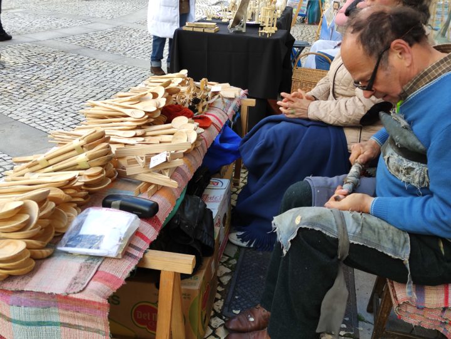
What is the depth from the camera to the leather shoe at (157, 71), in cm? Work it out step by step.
Edge pixels: (150, 71), (165, 72)
Actual span across the line of sight ≈ 19.9 cm
Span in pixels = √((165 - 150)² + (72 - 71)²) = 15 px
Focal length ≈ 330 px
Depth = focal length · actual span / span in pixels = 330 · 19.9 / 15 = 437.8 cm
